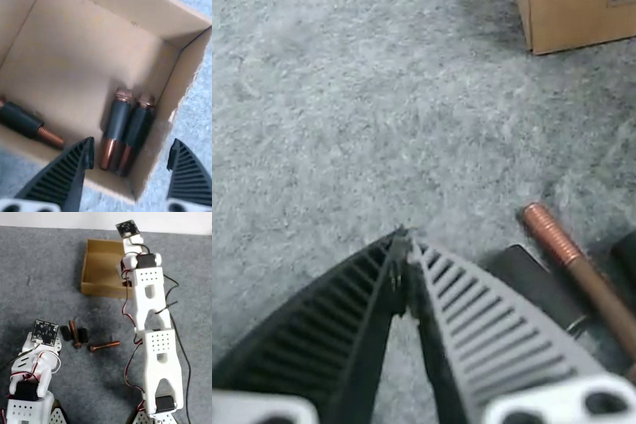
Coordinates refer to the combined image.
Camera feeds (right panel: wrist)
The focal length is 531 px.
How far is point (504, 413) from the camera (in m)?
0.073
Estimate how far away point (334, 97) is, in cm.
25.8
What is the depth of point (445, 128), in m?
0.233
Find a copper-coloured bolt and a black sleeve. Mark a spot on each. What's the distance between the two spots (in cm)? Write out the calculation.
Copper-coloured bolt: at (598, 299), depth ~ 17.1 cm
Black sleeve: at (538, 286), depth ~ 17.2 cm
Difference in the image plane ~ 1.9 cm
Depth difference = 17.2 - 17.1 = 0.1 cm
Distance = sqrt(difference in the image plane**2 + depth difference**2) = sqrt(1.9**2 + 0.1**2) = 1.9 cm
